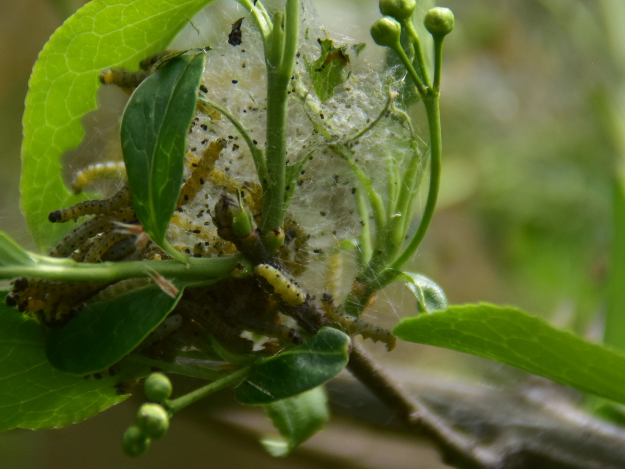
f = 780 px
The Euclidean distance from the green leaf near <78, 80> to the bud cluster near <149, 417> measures 6 centimeters.
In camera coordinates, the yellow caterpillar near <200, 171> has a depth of 14 centimeters.
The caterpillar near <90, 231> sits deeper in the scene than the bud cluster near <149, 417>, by 2 centimeters.
